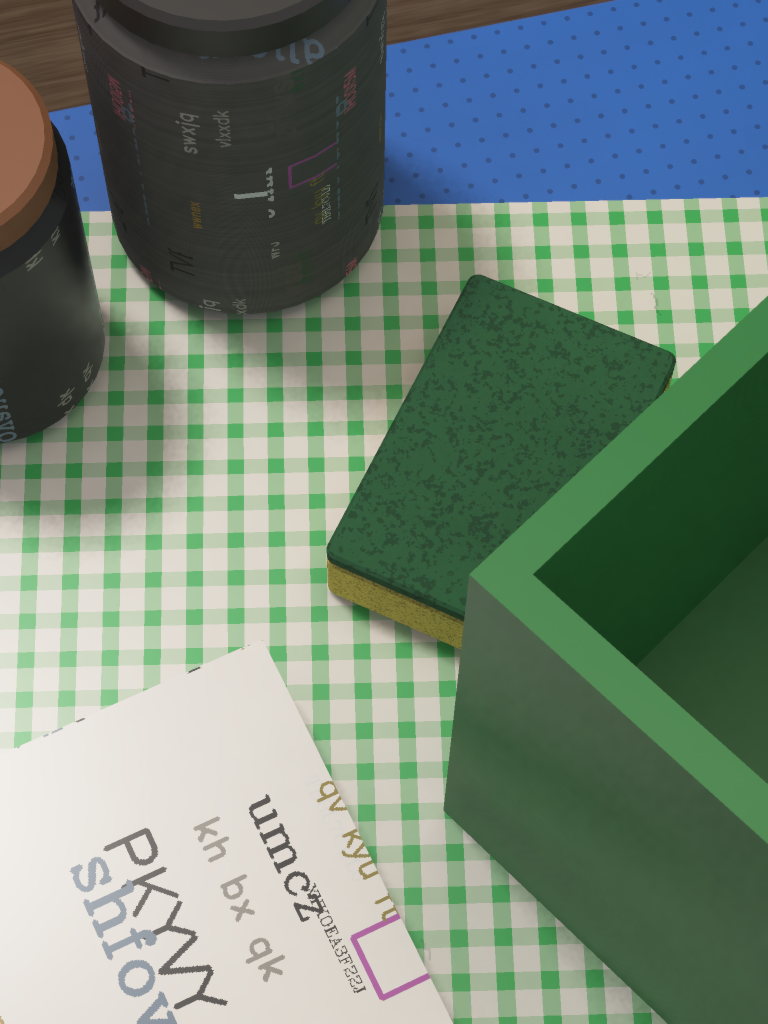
### If I'm looking through this camera, how far away is the spot at pixel (552, 355) (cm)? Number only.
67.3

### Checking: how far is the sponge located at (484, 448) from my camera right now (cm)? Number only.
66.0

### From this vantage point, how far off is the spot at pixel (321, 211) (cm)? Number only.
66.5

